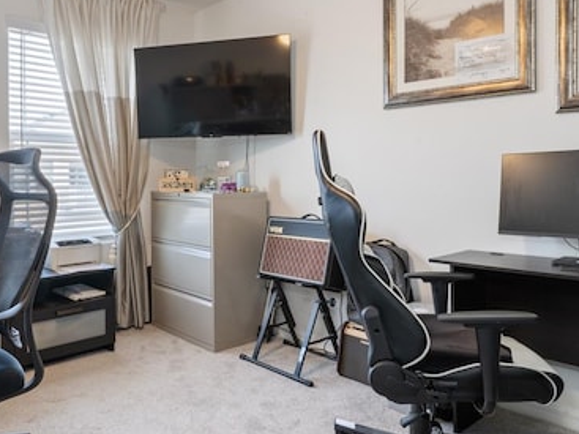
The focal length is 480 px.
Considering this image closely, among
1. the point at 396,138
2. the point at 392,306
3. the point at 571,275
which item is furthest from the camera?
the point at 396,138

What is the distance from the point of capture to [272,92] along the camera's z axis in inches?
131

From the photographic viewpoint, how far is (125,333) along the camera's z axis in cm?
352

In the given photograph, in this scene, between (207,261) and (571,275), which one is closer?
(571,275)

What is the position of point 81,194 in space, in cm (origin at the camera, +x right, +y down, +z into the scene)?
(-160, -17, 351)

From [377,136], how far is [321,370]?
58.4 inches

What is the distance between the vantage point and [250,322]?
3473 millimetres

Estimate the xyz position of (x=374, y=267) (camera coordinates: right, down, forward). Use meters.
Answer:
(0.28, 0.17, 1.66)

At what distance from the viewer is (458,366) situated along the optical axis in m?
1.68

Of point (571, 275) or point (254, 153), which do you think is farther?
point (254, 153)

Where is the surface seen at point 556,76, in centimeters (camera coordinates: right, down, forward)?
(125, -67, 241)

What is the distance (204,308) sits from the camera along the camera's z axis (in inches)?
130

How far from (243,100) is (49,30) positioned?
1.44 meters

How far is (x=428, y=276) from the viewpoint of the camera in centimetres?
208

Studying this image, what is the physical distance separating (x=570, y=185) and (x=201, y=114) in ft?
7.47

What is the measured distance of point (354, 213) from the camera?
159 cm

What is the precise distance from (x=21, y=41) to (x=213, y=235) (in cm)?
192

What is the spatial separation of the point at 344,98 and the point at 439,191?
0.89 meters

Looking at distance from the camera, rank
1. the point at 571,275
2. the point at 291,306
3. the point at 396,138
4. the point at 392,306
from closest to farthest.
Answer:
1. the point at 392,306
2. the point at 571,275
3. the point at 396,138
4. the point at 291,306

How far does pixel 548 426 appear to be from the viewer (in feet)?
8.14

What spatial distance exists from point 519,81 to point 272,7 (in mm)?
1899

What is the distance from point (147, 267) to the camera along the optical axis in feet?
12.2
